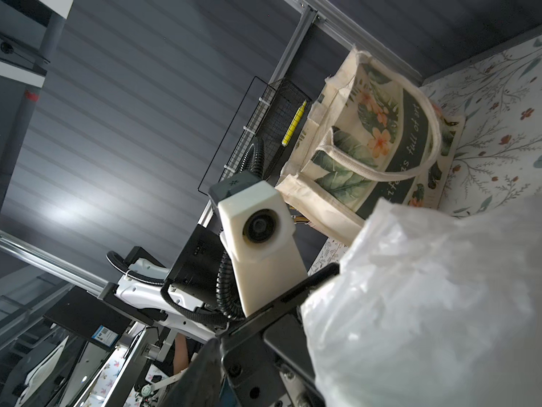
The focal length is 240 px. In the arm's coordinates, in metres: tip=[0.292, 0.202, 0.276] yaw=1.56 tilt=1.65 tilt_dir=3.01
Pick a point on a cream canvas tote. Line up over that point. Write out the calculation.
Cream canvas tote: at (377, 144)
Going straight down, the gripper lands: below the picture
Gap right in the picture ≈ 0.127 m
Gap up in the picture ≈ 0.297 m
Picture right, in the arm's axes = (cos(yaw), sin(yaw)) = (cos(1.56), sin(1.56)) = (0.011, 1.000)
Picture up, in the arm's axes = (-sin(yaw), cos(yaw)) = (-1.000, 0.011)
Move = gap right × picture right + gap up × picture up = 0.127 × (0.011, 1.000) + 0.297 × (-1.000, 0.011) = (-0.296, 0.130) m
New position = tip + move = (0.292, 0.202) + (-0.296, 0.130) = (-0.004, 0.332) m
Distance to move = √((-0.296)² + 0.130²) = 0.323 m
Lined up to begin with (within 0.02 m)? 0.323 ≥ 0.02, so no
